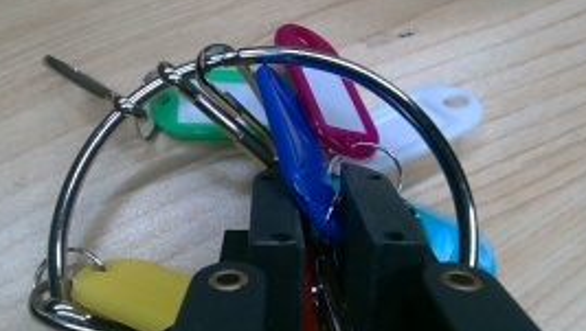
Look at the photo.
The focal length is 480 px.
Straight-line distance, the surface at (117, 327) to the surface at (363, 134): 62 millimeters.
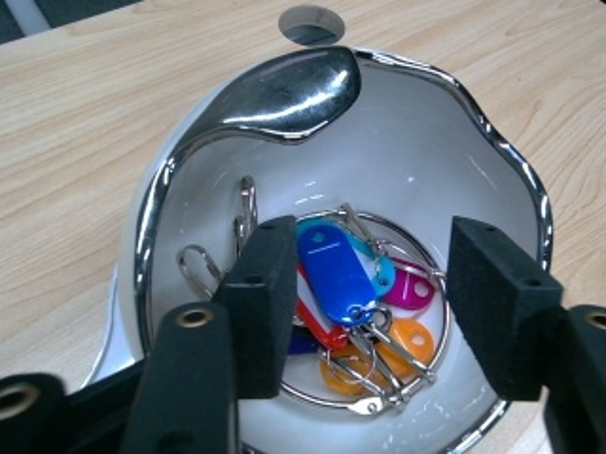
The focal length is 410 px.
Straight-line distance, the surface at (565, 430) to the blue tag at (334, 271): 104 millimeters.
